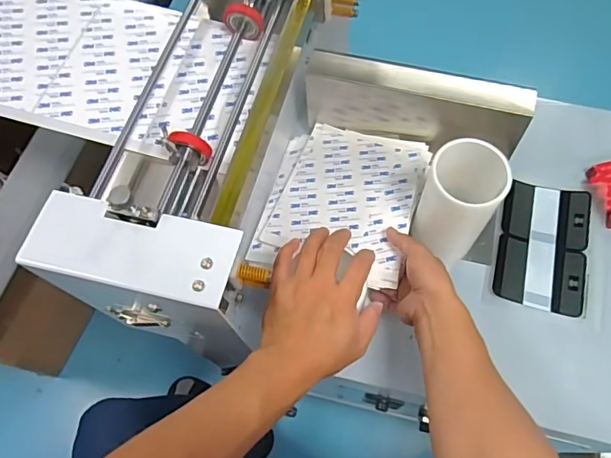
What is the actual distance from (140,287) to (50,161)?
20.55 inches

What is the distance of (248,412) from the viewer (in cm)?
39.3

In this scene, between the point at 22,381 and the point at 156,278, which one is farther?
the point at 22,381

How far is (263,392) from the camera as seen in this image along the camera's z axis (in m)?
0.41

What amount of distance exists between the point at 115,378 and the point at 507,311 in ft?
3.34

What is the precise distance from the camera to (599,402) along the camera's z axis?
0.60 metres

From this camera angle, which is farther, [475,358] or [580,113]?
[580,113]

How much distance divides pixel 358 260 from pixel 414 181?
22.5 cm

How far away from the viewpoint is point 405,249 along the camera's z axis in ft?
1.94

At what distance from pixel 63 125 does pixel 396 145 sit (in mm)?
422

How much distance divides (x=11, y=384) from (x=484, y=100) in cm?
122.6

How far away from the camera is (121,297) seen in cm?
56.3

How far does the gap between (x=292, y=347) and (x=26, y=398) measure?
1.07m

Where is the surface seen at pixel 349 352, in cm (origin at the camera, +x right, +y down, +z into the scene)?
(4.2, 11.3, 46.3)

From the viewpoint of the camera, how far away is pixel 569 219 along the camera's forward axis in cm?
68.8

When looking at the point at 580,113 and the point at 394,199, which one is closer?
the point at 394,199

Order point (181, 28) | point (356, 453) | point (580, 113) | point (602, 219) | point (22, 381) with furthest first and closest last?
point (22, 381) > point (356, 453) > point (580, 113) > point (602, 219) > point (181, 28)

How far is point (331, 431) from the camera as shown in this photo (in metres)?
1.13

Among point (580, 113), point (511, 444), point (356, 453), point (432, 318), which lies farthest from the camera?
point (356, 453)

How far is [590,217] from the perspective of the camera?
2.223 feet

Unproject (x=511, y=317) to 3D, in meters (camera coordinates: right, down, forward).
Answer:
(0.275, 0.117, 0.650)

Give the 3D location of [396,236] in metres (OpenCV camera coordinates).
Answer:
(0.113, 0.009, 0.605)

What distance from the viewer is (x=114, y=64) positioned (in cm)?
60.6
